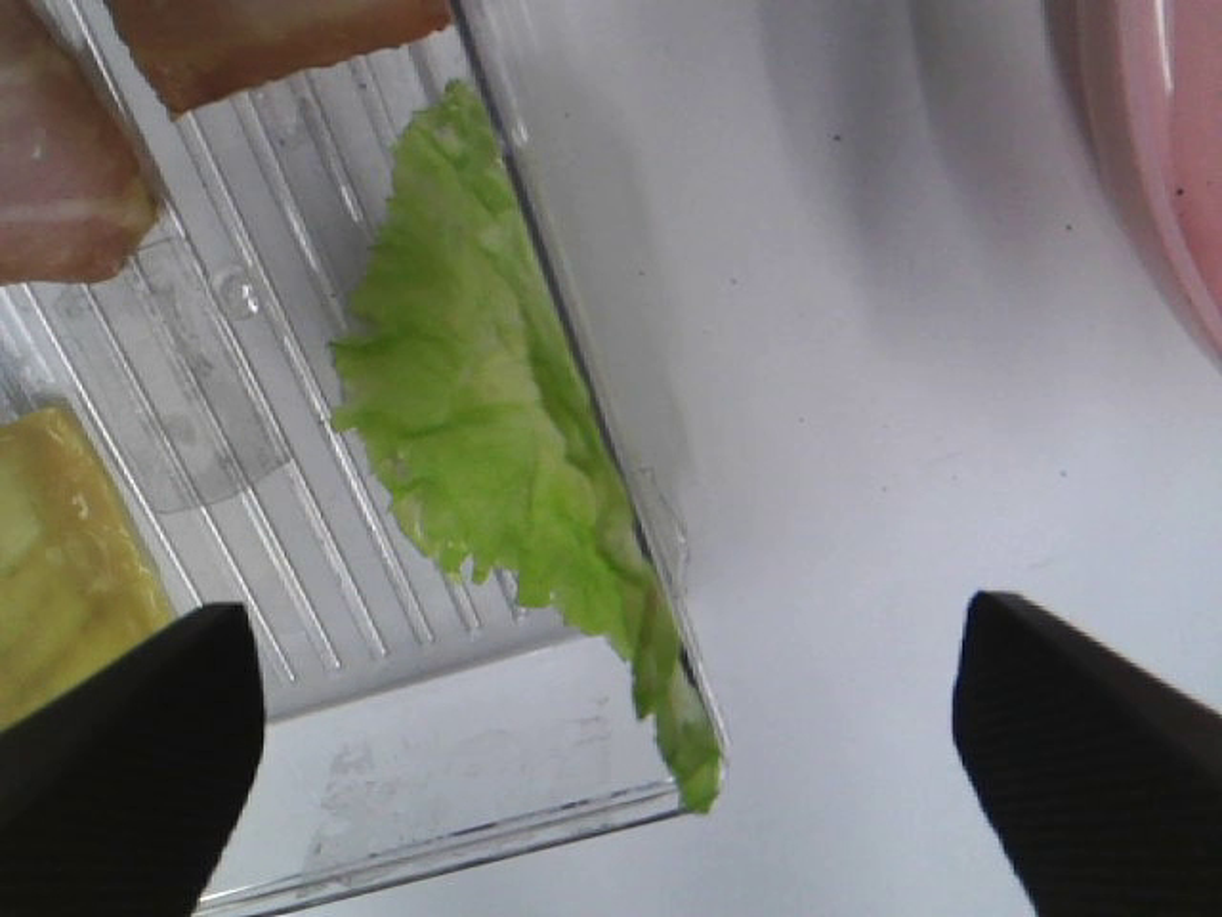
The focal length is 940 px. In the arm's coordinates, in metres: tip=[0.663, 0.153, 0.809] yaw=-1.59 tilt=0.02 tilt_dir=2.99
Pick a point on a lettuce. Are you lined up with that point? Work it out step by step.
Lettuce: pixel (468, 405)
Where the gripper would land: (603, 429)
Offset right in the picture ≈ -0.025 m
Offset up in the picture ≈ 0.011 m
Picture right, in the arm's axes = (cos(yaw), sin(yaw)) = (cos(-1.59), sin(-1.59)) = (-0.019, -1.000)
Picture up, in the arm's axes = (-sin(yaw), cos(yaw)) = (1.000, -0.019)
Move = offset right × picture right + offset up × picture up = -0.025 × (-0.019, -1.000) + 0.011 × (1.000, -0.019) = (0.011, 0.025) m
Goal = tip + move = (0.663, 0.153) + (0.011, 0.025) = (0.674, 0.178) m
Length of the move = √(0.011² + 0.025²) = 0.027 m
Lined up (within 0.02 m)? 0.027 ≥ 0.02, so no
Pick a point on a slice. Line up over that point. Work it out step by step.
Slice: pixel (83, 597)
Where the gripper would land: (603, 429)
Offset right in the picture ≈ -0.104 m
Offset up in the picture ≈ -0.033 m
Picture right, in the arm's axes = (cos(yaw), sin(yaw)) = (cos(-1.59), sin(-1.59)) = (-0.019, -1.000)
Picture up, in the arm's axes = (-sin(yaw), cos(yaw)) = (1.000, -0.019)
Move = offset right × picture right + offset up × picture up = -0.104 × (-0.019, -1.000) + (-0.033) × (1.000, -0.019) = (-0.031, 0.105) m
Goal = tip + move = (0.663, 0.153) + (-0.031, 0.105) = (0.632, 0.258) m
Length of the move = √((-0.031)² + 0.105²) = 0.109 m
Lined up to begin with (within 0.02 m)? 0.109 ≥ 0.02, so no
